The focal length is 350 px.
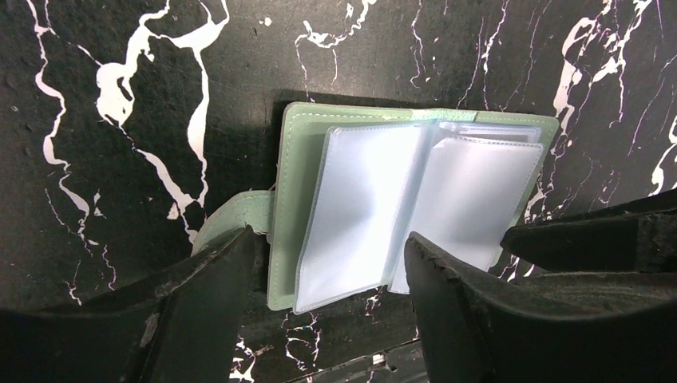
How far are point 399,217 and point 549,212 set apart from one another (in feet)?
0.456

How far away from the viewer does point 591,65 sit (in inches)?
7.54

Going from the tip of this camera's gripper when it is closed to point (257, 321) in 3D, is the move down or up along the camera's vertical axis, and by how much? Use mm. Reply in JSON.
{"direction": "down", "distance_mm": 51}

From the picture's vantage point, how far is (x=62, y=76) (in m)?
0.108

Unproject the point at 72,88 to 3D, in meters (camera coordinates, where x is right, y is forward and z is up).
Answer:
(-0.084, 0.110, 0.034)

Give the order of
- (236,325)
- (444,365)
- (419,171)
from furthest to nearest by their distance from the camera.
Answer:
(419,171), (236,325), (444,365)

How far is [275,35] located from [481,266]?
16.4cm

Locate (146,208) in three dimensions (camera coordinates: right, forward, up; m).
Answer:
(-0.074, 0.137, -0.005)

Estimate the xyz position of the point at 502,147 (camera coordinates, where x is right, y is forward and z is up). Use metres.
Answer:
(0.085, 0.171, 0.024)

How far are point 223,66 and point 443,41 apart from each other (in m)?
0.095

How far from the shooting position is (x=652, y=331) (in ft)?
0.122

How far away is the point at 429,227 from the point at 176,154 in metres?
0.126

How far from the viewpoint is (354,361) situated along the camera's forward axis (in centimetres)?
24.1

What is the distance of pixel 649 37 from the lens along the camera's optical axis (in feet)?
0.650

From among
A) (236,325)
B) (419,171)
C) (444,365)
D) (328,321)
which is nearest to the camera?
(444,365)

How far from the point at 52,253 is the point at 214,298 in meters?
0.081

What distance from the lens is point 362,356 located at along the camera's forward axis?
24.1 centimetres

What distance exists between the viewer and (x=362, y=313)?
0.218 meters

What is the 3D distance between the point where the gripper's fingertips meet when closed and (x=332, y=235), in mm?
7

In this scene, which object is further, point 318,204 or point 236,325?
point 318,204

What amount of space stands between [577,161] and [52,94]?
28.0cm

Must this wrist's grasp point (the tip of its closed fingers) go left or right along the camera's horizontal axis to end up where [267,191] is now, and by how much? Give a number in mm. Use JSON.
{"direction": "left", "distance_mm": 26}

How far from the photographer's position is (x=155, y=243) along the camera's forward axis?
14.5cm

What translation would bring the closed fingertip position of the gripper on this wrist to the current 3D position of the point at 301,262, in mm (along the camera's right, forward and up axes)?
(-12, 6, -13)

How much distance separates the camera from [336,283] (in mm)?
174

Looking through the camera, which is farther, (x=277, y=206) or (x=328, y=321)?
(x=328, y=321)

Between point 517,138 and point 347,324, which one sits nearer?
point 517,138
